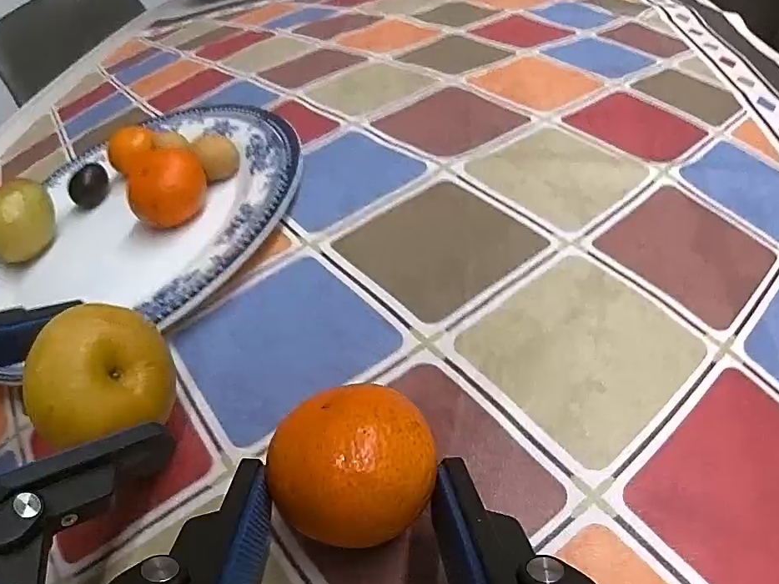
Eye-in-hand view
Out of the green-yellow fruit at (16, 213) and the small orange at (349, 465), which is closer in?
Depth-wise, of the green-yellow fruit at (16, 213) and the small orange at (349, 465), the nearer is the small orange.
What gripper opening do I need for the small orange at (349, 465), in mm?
The real-world width of the small orange at (349, 465) is close to 39mm.
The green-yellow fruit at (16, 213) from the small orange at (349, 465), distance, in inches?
As the crow flies, the green-yellow fruit at (16, 213) to the small orange at (349, 465) is 9.7in.
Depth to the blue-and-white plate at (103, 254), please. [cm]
In this image, the depth of the blue-and-white plate at (103, 254) is roughly 24.6cm.
